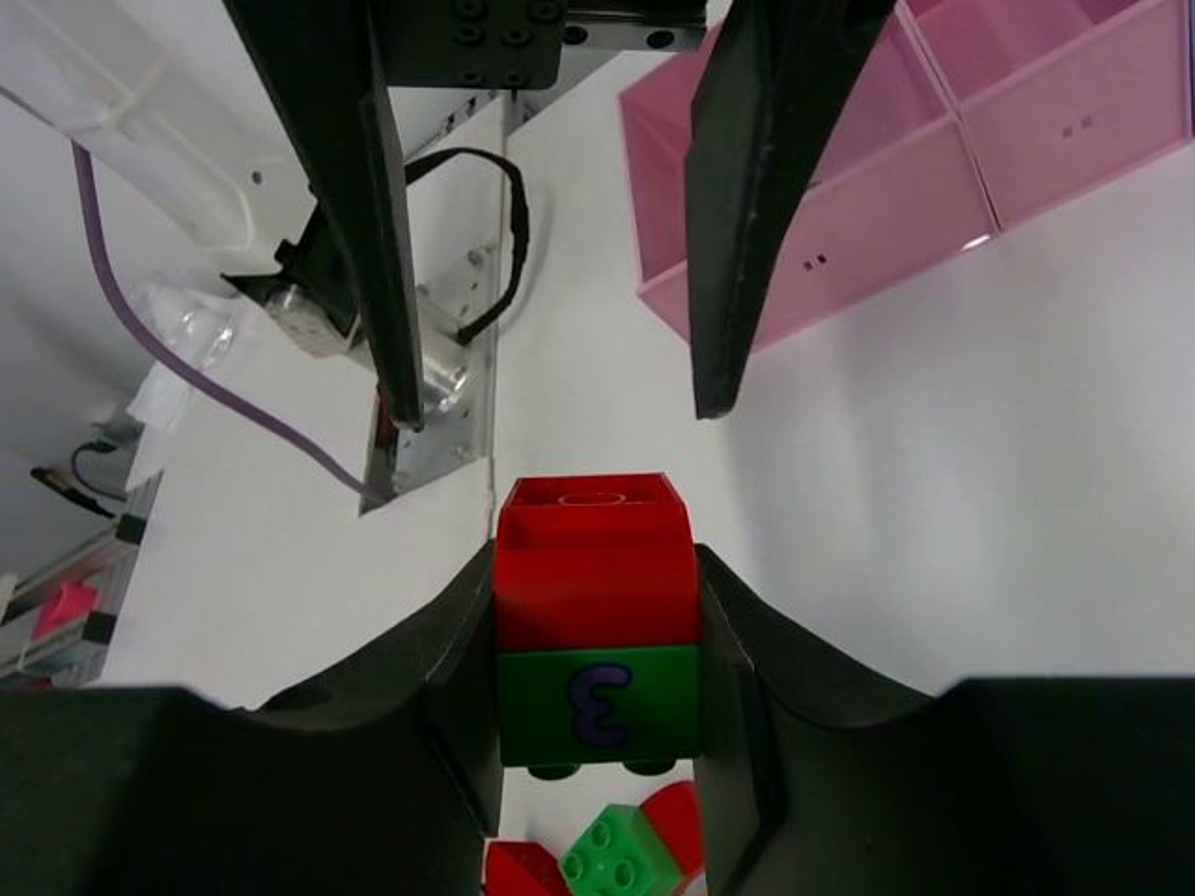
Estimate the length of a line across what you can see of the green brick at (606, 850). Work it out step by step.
Physical size ≈ 3.5 cm
Endpoints: (570, 850), (667, 850)
Size in the image = 667 - 570 = 97 px
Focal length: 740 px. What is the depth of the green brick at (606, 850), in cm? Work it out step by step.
Depth = focal length × physical size / size in the image = 740 × 3.5 / 97 = 26.7 cm
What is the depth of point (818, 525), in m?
0.322
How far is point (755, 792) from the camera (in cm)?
7.5
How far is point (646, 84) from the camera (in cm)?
42.7
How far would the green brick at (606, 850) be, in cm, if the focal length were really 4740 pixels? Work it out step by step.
Depth = focal length × physical size / size in the image = 4740 × 3.5 / 97 = 171.0 cm
